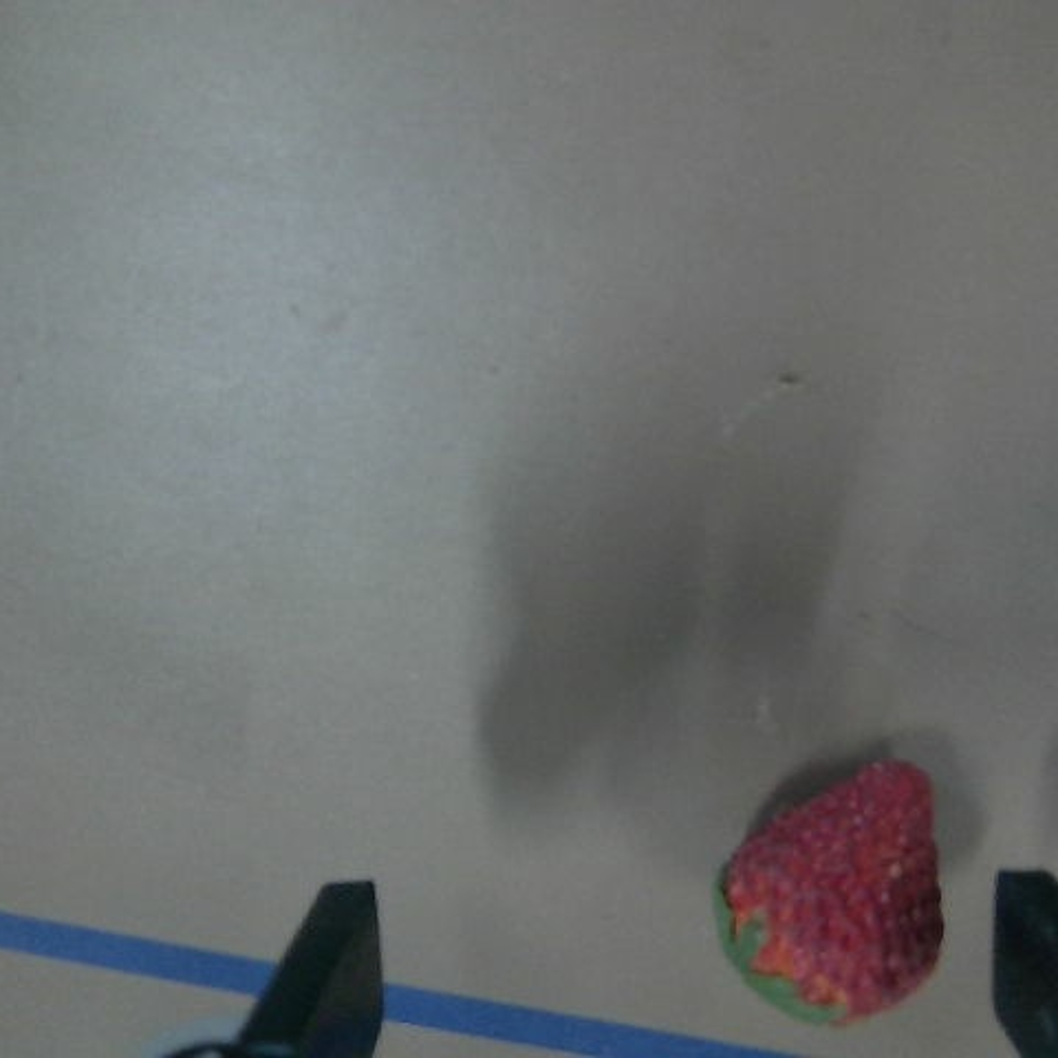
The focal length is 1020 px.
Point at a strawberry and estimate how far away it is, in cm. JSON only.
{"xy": [838, 895], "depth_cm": 13.8}
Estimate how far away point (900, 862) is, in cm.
14.2
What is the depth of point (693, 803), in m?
0.160
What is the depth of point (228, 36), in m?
0.116
